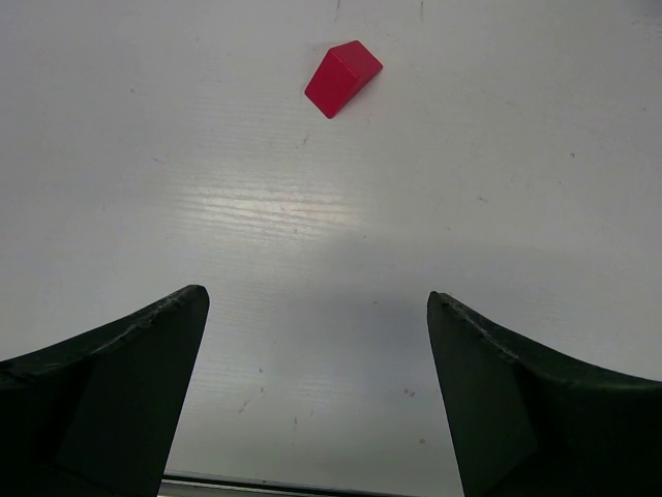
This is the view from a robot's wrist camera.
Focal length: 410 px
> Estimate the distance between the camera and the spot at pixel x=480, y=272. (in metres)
0.316
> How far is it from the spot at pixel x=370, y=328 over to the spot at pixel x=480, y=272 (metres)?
0.096
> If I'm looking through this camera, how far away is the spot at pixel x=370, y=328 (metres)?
0.317
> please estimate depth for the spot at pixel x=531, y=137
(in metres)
0.313
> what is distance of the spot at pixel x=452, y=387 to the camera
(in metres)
0.117
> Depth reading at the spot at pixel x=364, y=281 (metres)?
0.316
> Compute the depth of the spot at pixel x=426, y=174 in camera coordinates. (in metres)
0.314
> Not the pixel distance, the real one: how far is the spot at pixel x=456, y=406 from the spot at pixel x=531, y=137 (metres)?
0.267
